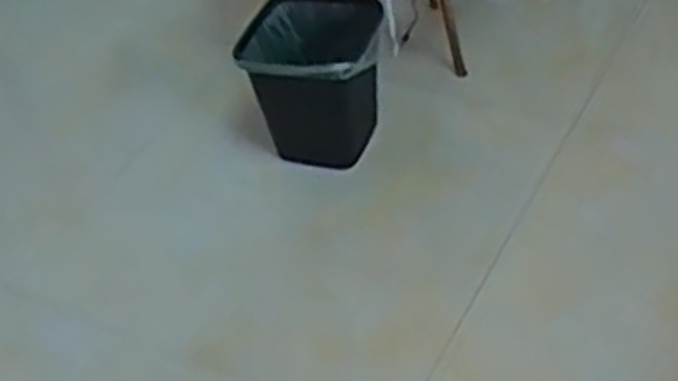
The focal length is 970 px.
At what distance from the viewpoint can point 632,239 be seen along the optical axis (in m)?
1.645

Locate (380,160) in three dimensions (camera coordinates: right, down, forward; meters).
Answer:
(0.086, -0.062, 1.994)

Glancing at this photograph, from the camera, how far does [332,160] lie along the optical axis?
1983 mm

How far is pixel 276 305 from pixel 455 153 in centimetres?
49.2

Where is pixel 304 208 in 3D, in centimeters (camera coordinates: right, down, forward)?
(-6.8, 3.6, 192.2)

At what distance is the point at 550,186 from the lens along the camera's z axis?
6.079 ft

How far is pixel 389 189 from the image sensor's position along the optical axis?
6.388 feet

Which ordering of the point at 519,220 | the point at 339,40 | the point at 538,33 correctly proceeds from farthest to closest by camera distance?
1. the point at 538,33
2. the point at 339,40
3. the point at 519,220

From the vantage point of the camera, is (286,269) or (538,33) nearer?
(286,269)

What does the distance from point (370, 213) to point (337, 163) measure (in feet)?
0.452

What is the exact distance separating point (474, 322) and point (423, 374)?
12.9 cm

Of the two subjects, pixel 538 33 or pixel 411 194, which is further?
pixel 538 33

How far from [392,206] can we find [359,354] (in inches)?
13.60

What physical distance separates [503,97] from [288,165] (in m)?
0.479

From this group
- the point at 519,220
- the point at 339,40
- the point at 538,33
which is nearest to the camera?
the point at 519,220

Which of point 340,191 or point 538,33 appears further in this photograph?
point 538,33

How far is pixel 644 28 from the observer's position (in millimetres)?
2434

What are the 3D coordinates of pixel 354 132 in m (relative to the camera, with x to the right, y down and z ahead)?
(0.032, -0.117, 1.951)

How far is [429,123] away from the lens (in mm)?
2029

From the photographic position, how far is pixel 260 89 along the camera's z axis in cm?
185.5

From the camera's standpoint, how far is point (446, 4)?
82.55 inches

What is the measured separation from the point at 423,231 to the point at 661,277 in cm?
46.5

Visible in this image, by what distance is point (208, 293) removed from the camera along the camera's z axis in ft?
6.057
